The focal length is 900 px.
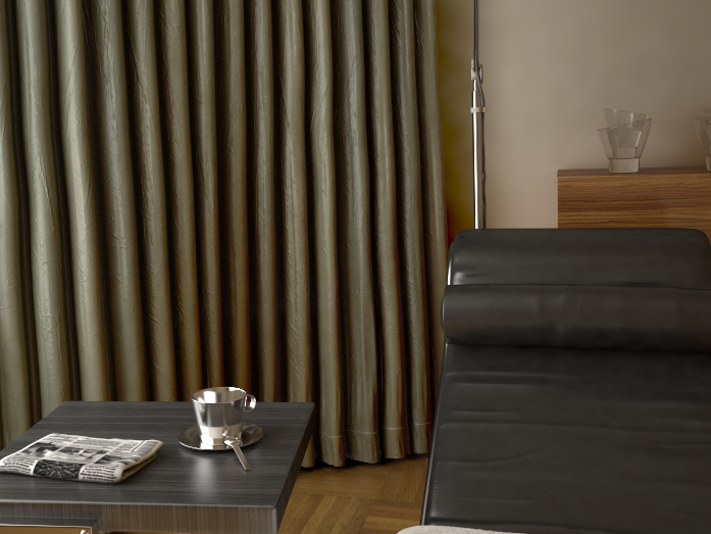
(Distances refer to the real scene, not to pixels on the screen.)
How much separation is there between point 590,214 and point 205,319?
1132 millimetres

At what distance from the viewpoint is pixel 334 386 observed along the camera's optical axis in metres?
2.79

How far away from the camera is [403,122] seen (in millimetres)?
2806

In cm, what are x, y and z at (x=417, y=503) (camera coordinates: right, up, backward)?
(17, -66, -259)

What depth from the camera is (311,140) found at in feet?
8.88

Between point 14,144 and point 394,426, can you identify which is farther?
point 394,426

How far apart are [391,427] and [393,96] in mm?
1036

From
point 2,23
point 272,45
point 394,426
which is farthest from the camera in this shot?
point 394,426

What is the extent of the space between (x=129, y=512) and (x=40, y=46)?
131 cm

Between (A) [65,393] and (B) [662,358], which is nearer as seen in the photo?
(B) [662,358]

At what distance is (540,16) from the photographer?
9.72ft

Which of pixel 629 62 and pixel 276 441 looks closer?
pixel 276 441

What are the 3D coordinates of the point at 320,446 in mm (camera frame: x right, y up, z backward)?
(-111, -561, -2862)

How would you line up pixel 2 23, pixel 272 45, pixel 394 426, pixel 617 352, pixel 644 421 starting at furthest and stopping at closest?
pixel 394 426 → pixel 272 45 → pixel 2 23 → pixel 617 352 → pixel 644 421

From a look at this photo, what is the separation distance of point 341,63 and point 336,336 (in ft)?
2.72

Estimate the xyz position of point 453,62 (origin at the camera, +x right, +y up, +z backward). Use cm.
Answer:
(33, 69, -305)

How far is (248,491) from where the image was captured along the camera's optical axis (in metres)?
1.36

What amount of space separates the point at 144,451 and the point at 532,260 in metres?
1.01

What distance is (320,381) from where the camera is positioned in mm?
2822

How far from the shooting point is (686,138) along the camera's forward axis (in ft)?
9.60

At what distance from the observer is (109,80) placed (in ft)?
7.47

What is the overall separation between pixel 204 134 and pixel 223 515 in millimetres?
1388

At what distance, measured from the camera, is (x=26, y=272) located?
7.52 feet
